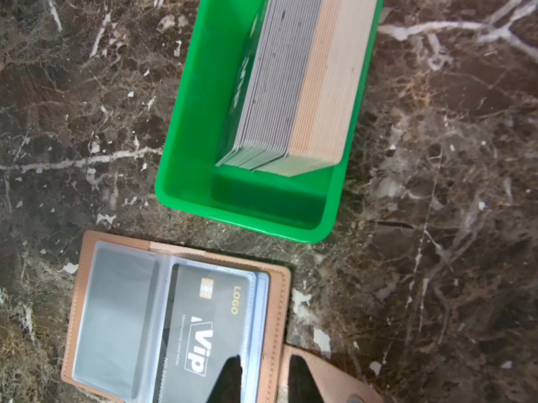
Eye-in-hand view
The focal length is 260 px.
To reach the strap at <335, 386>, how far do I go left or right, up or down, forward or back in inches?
1.5 right, 1.6 down and 0.8 forward
